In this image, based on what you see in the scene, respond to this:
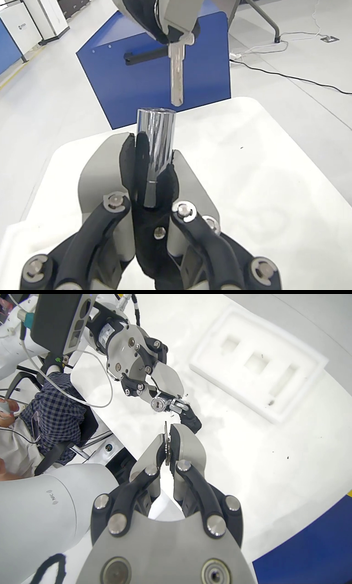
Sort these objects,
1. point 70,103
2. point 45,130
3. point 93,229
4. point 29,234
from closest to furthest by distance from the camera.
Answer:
point 93,229, point 29,234, point 45,130, point 70,103

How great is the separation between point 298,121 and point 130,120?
1.180m

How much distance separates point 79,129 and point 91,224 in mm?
2002

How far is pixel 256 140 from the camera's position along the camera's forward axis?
0.500m

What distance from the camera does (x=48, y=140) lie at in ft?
6.068

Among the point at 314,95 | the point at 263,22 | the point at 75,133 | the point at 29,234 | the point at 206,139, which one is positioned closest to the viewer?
the point at 29,234

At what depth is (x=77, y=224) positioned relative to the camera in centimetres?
37.4

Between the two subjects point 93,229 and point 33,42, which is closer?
point 93,229

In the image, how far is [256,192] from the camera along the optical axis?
0.398 metres

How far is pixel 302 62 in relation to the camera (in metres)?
2.012

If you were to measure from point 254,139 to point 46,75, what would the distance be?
12.292 feet

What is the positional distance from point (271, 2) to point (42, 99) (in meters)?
3.669

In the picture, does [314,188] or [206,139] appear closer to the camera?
[314,188]

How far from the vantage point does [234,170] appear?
17.55 inches

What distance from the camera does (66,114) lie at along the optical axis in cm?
217.3

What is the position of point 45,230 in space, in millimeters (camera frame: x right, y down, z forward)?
(-242, 160, 374)

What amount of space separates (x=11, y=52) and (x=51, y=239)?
5291 mm

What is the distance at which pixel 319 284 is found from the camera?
0.900ft

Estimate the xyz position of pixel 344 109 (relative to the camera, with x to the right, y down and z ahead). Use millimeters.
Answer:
(1060, -223, 1468)

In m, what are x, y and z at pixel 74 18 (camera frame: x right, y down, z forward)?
(-2.974, -3.771, 6.286)

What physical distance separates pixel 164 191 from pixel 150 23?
0.299 feet

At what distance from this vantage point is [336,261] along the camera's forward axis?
292mm

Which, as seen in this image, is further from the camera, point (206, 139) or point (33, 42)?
point (33, 42)
